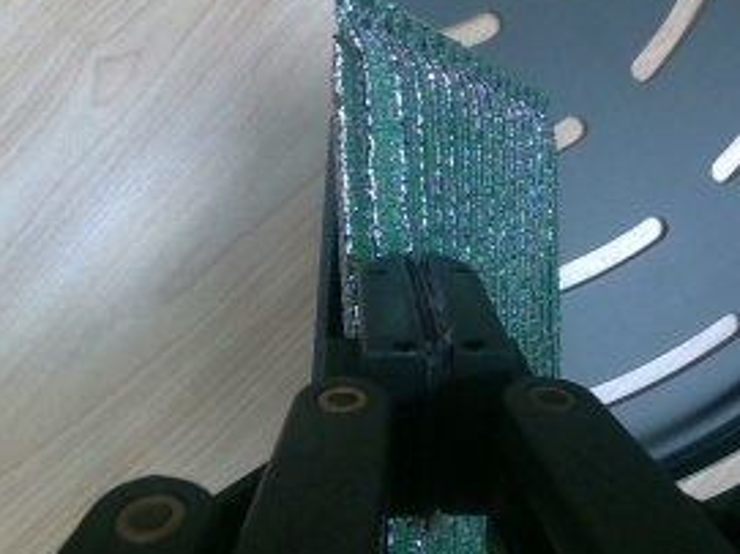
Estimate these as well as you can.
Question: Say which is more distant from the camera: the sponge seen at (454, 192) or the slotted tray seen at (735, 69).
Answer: The slotted tray is further away.

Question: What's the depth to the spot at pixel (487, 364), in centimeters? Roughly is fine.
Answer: I'd say 8 cm.

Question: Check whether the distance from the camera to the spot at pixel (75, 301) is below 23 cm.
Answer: Yes.

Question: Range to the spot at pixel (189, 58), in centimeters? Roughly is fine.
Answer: Estimated at 18 cm.

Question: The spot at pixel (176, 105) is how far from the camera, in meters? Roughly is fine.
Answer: It's 0.18 m away.

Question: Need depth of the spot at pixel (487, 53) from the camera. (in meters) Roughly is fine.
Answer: The camera is 0.18 m from the spot at pixel (487, 53).

